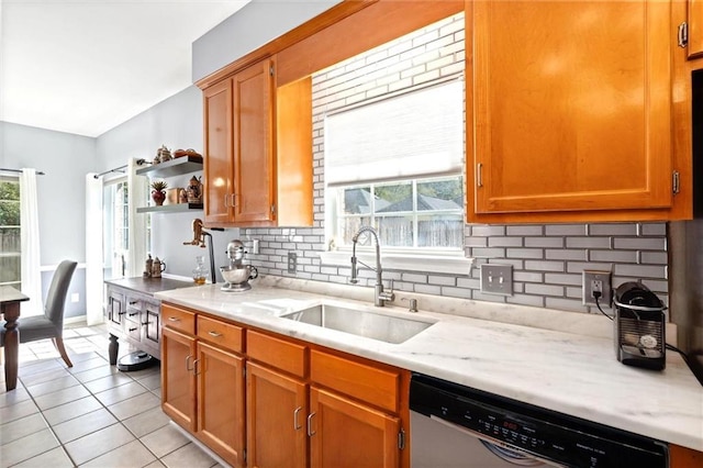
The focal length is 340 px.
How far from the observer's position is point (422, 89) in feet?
6.03

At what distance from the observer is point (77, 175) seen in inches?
197

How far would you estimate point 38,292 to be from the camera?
14.7ft

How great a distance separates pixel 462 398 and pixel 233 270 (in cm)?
173

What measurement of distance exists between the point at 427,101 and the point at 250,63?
3.96 feet

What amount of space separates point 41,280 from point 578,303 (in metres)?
6.02

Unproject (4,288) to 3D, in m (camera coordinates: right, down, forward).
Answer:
(-3.45, 0.54, 3.41)

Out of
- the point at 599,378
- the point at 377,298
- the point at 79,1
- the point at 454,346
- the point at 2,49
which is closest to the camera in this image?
the point at 599,378

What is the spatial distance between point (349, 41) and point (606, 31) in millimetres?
1103

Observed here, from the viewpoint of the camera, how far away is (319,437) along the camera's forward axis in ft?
4.53

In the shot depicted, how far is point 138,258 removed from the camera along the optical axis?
4.05 metres

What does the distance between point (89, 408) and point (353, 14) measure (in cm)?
326

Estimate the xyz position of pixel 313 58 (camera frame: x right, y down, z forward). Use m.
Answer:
(-0.21, -0.97, 1.90)

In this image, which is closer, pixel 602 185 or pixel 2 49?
pixel 602 185

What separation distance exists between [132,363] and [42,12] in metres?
2.89

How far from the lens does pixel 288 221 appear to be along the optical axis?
7.13 feet

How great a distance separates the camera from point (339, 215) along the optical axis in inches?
90.7

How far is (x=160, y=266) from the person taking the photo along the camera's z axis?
12.1 feet

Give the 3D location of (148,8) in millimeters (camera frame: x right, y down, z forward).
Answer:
(-1348, -1502, 2279)

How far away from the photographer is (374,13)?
1628 mm

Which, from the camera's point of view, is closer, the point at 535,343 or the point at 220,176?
the point at 535,343

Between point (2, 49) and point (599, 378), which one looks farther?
point (2, 49)

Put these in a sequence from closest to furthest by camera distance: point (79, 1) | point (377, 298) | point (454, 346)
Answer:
1. point (454, 346)
2. point (377, 298)
3. point (79, 1)
